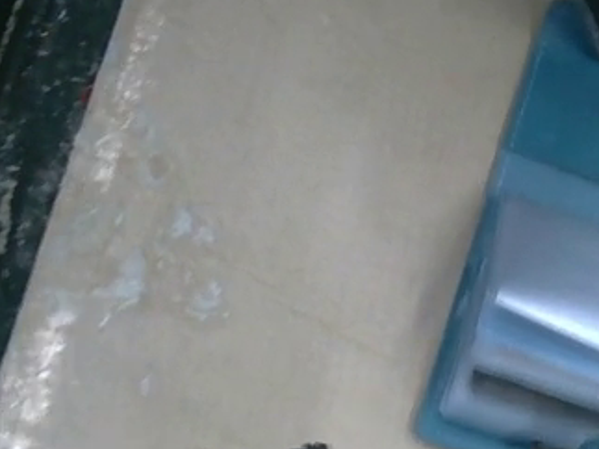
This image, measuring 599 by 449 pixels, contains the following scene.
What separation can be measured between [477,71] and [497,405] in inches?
4.60

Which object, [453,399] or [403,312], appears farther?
[403,312]

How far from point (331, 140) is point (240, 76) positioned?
0.120 ft

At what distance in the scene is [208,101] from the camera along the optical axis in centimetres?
27.7

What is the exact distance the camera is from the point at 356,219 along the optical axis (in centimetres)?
26.7

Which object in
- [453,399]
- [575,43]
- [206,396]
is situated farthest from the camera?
[575,43]

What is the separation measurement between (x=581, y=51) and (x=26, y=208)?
196 mm

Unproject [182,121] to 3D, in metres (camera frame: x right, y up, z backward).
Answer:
(-0.036, 0.033, -0.276)

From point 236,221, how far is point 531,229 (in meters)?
0.094

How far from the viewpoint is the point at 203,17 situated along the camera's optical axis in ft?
0.932

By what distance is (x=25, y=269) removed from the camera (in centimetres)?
28.1

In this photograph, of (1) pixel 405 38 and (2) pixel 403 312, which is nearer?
(2) pixel 403 312

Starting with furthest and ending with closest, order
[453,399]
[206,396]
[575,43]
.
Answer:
[575,43]
[206,396]
[453,399]

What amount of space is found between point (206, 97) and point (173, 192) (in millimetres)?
34

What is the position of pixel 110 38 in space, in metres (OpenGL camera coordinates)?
(-0.060, 0.060, -0.284)

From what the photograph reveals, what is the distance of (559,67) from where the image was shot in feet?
0.898

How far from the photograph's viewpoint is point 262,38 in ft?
0.925

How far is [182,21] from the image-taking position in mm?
284

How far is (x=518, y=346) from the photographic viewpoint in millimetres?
221

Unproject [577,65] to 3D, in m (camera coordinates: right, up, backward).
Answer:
(0.097, 0.056, -0.274)

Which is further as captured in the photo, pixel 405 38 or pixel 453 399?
pixel 405 38

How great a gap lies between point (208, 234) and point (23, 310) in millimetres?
60

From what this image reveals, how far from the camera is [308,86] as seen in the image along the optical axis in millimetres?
278
